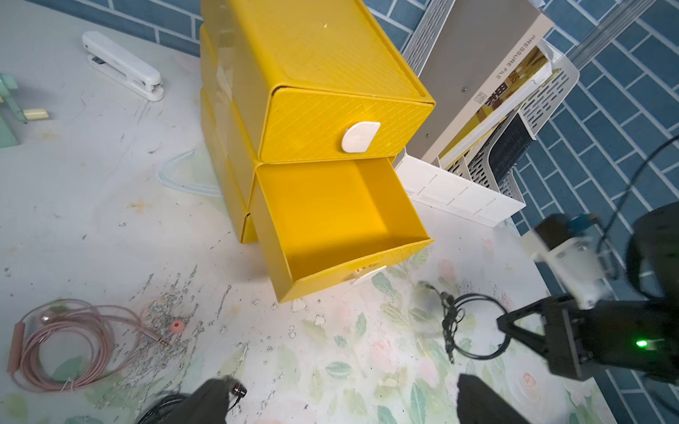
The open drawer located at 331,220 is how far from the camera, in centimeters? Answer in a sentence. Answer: Relative to the camera, the open drawer located at 331,220 sits at a depth of 32.3 centimeters.
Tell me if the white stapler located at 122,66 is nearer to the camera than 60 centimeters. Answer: Yes.
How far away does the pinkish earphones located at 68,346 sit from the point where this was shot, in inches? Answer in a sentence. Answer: The camera sees the pinkish earphones located at 68,346 at a depth of 9.0 inches.
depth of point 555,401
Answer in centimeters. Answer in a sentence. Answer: Measured from the camera, point 555,401 is 43.6 centimeters away.
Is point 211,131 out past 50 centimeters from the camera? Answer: No.
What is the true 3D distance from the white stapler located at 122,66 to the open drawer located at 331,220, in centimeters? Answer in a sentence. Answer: The direct distance between the white stapler located at 122,66 and the open drawer located at 331,220 works out to 37.0 centimeters.
